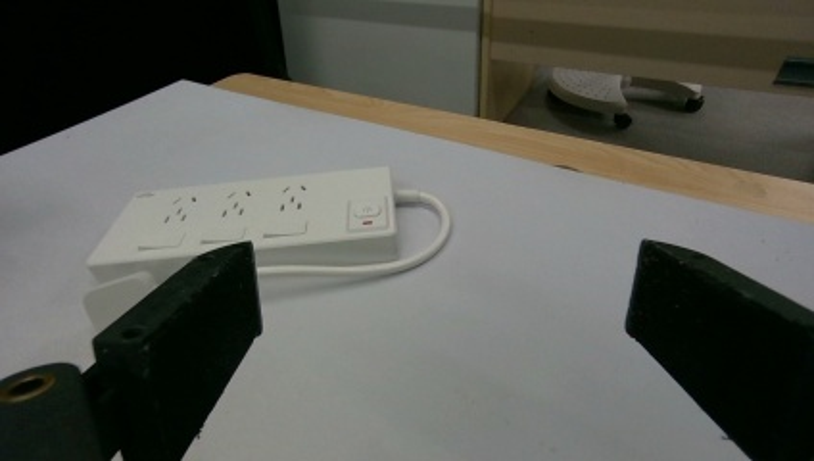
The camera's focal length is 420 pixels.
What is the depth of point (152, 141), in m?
0.470
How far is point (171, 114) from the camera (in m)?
0.522
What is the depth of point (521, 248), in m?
0.294
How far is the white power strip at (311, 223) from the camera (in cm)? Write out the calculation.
Actual size ≈ 24.8 cm
Opposite edges: (89, 266), (436, 200)
Apparent size = √((436 - 89)² + (266 - 200)²) = 353 px
Distance from the camera = focal length · actual size / apparent size = 420 · 24.8 / 353 = 29.5 cm
